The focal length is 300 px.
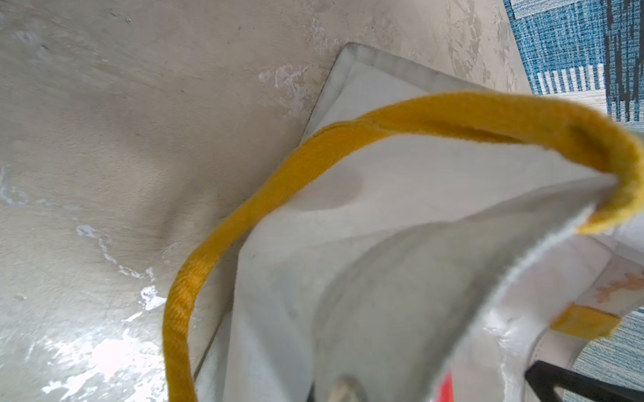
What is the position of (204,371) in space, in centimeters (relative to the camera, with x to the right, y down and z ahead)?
(-8.0, 10.9, 21.9)

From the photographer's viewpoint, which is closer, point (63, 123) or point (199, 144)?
point (63, 123)

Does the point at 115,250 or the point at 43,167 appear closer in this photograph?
the point at 43,167

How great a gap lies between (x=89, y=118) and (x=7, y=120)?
1.11 inches

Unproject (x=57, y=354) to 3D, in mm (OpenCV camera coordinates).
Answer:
(-135, 74, 169)

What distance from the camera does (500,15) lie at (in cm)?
41.4

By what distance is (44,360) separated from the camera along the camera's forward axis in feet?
0.544

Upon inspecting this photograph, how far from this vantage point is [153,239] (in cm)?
18.5

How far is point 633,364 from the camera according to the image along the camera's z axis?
0.670m

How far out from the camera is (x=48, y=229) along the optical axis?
15.7 cm

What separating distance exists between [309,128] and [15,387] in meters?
0.211

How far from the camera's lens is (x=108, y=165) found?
0.166 meters

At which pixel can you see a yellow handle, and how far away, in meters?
[185,293], 0.189 meters

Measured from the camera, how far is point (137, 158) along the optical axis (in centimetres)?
17.3

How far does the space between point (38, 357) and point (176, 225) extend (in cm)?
8.4

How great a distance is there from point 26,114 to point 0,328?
0.094 meters

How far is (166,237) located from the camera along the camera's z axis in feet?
0.621

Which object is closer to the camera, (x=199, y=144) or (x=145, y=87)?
(x=145, y=87)
